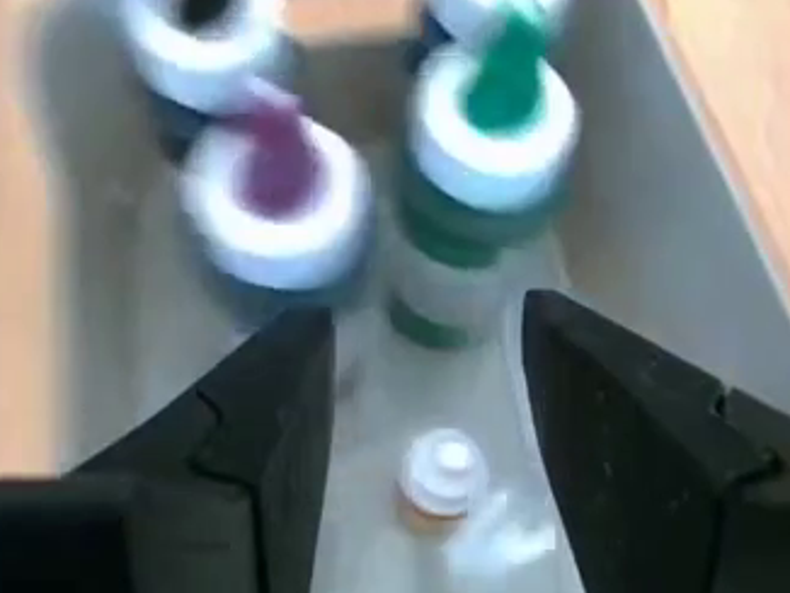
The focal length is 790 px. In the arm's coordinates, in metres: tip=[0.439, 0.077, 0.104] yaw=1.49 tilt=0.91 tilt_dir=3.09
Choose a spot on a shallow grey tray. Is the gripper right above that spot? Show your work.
Shallow grey tray: pixel (650, 252)
Spot straight below the gripper: (410, 468)
Error right in the image ≈ 0.056 m
Error up in the image ≈ 0.042 m
Image right, in the arm's axes = (cos(yaw), sin(yaw)) = (cos(1.49), sin(1.49)) = (0.081, 0.997)
Image up, in the arm's axes = (-sin(yaw), cos(yaw)) = (-0.997, 0.081)
Move = error right * image right + error up * image up = 0.056 * (0.081, 0.997) + 0.042 * (-0.997, 0.081) = (-0.037, 0.059) m
Target = tip + move = (0.439, 0.077) + (-0.037, 0.059) = (0.402, 0.136) m
Length of the move = sqrt((-0.037)^2 + 0.059^2) = 0.070 m
Lined up (within 0.02 m)? 0.070 >= 0.02, so no
